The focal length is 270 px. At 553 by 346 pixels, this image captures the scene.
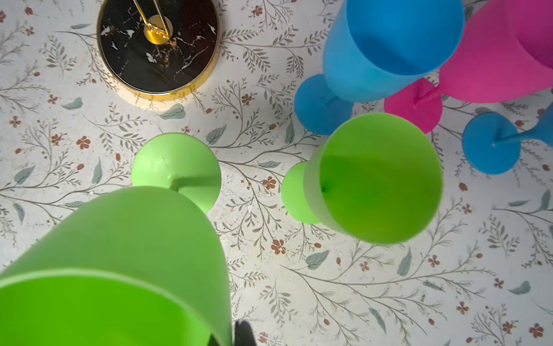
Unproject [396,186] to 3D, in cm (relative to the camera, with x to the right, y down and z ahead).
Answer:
(9.5, 1.1, 23.9)

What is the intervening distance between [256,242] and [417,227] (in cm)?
19.0

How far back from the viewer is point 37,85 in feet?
1.014

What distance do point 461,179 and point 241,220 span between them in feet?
0.945

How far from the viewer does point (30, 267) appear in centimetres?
5.4

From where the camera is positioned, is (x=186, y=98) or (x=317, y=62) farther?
(x=317, y=62)

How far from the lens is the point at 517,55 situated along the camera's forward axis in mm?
223

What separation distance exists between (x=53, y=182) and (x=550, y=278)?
0.636m

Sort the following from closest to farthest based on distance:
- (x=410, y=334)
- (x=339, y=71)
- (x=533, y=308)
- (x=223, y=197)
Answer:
(x=339, y=71)
(x=223, y=197)
(x=410, y=334)
(x=533, y=308)

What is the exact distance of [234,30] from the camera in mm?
360

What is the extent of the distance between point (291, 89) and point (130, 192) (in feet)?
0.987

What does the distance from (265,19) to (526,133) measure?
329mm

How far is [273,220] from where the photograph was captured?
343 mm

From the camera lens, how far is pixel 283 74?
0.365 meters

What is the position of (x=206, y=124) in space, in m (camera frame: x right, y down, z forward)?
(-0.093, -0.058, 0.341)

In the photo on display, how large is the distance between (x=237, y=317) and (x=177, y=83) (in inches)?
11.04

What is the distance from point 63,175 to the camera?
11.97 inches

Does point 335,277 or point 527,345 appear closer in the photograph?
point 335,277

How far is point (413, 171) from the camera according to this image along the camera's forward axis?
222 mm

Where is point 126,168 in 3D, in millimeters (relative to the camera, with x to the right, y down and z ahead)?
(-193, -5, 318)

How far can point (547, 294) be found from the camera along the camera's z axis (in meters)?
0.390

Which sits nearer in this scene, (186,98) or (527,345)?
(186,98)

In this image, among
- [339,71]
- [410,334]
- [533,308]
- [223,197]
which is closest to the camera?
[339,71]
